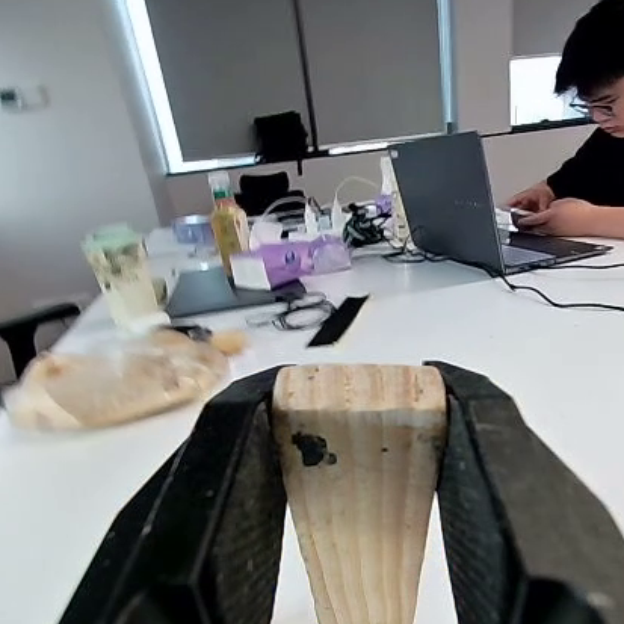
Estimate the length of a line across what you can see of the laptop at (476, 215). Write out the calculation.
Physical size ≈ 37.8 cm
Edge pixels: (395, 145), (538, 268)
Size in pixels = √((538 - 395)² + (268 - 145)²) = 189 px
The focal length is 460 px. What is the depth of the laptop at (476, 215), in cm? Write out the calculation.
Distance = focal length · physical size / size in pixels = 460 · 37.8 / 189 = 92.0 cm
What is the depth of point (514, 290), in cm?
70.5
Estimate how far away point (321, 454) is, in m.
0.082
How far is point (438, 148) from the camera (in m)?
0.795
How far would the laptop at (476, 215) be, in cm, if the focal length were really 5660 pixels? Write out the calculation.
Distance = focal length · physical size / size in pixels = 5660 · 37.8 / 189 = 1132.0 cm
